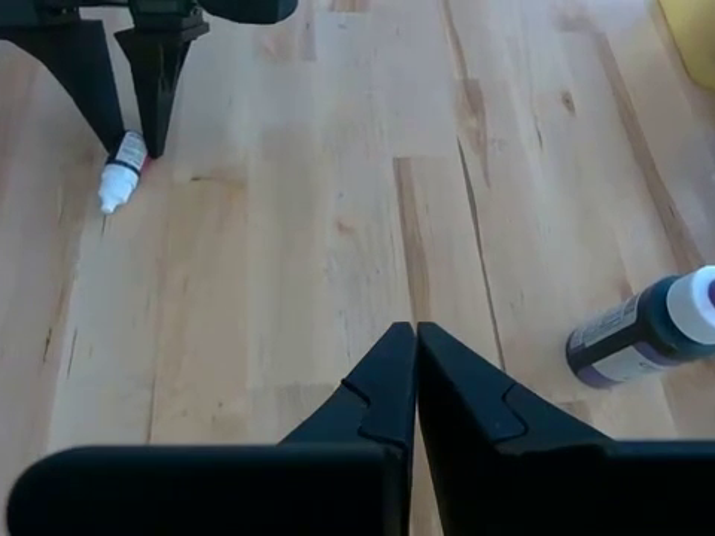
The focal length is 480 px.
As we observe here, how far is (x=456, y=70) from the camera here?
33.4 cm

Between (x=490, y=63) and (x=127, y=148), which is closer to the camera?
(x=127, y=148)

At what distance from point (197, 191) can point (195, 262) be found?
0.150 ft

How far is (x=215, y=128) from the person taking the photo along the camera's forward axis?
0.304 m

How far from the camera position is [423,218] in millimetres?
286

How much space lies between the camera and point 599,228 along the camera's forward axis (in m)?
0.290

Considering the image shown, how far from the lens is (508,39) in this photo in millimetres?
350

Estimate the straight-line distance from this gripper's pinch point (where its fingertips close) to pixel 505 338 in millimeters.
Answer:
166

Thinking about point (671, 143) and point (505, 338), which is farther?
point (671, 143)

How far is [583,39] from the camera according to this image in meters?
0.355

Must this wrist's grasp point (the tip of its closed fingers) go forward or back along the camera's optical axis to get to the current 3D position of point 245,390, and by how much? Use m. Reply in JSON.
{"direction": "forward", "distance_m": 0.134}

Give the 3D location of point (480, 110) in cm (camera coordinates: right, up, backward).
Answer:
(8.3, 10.6, -32.2)

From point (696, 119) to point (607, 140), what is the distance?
0.075 meters

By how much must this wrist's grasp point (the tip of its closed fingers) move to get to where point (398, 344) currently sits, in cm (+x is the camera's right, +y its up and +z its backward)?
(-0.7, 0.3, 1.7)

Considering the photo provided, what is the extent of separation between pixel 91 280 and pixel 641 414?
298mm

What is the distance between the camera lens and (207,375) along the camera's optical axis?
24.4cm

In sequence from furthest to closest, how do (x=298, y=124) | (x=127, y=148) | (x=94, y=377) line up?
1. (x=298, y=124)
2. (x=127, y=148)
3. (x=94, y=377)

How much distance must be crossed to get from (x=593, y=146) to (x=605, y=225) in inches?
2.36

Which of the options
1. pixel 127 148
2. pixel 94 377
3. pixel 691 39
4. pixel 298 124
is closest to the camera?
pixel 94 377

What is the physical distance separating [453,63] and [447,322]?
0.626 feet

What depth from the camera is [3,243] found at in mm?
266

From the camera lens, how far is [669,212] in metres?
0.297

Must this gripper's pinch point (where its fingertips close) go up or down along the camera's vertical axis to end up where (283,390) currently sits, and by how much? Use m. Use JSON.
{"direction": "down", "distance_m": 0.043}

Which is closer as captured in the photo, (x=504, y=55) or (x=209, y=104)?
(x=209, y=104)

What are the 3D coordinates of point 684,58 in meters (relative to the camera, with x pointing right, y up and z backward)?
(0.244, 0.156, -0.347)

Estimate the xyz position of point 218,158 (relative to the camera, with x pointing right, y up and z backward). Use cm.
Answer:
(-8.4, 6.6, -29.5)

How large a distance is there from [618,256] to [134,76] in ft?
0.953
